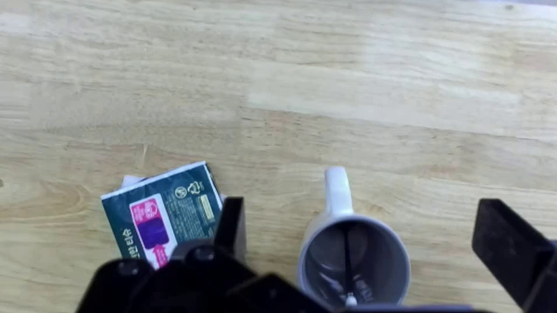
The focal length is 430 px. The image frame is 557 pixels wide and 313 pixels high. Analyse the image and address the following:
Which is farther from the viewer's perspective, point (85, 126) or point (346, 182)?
point (85, 126)

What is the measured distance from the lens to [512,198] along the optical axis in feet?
1.432

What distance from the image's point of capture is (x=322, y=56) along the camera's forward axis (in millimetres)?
448

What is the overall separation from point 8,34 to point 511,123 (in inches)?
21.13

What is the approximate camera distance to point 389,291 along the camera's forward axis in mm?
335

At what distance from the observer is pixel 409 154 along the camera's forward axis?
441 mm

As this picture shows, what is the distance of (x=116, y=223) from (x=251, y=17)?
0.251 m

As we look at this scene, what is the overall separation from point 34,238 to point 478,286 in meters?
0.468

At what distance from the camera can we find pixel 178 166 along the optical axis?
1.478 ft

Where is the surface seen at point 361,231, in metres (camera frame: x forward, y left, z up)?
(0.432, -0.084, -0.076)

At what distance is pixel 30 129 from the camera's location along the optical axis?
18.05 inches

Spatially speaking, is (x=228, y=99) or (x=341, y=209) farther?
(x=228, y=99)

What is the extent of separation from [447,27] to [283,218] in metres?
0.261

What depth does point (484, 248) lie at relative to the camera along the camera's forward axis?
0.152 metres

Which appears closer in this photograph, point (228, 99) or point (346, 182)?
point (346, 182)

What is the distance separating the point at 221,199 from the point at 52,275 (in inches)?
7.83

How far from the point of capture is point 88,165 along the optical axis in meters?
0.455

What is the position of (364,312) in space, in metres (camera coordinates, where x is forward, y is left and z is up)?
(0.093, -0.019, -0.034)

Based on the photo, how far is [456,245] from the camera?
438 millimetres

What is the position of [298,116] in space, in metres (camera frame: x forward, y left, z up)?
(0.447, -0.021, 0.042)

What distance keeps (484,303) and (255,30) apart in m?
0.370
